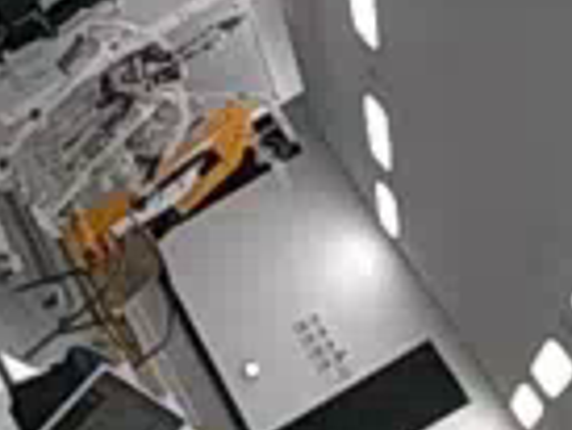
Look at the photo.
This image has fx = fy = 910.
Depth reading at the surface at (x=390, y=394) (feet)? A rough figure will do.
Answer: 29
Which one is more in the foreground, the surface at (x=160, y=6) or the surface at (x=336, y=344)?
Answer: surface at (x=160, y=6)
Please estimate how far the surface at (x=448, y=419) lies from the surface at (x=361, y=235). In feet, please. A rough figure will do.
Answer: 6
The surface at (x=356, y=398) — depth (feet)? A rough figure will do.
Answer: 28
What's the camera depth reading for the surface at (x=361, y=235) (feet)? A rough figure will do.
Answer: 29
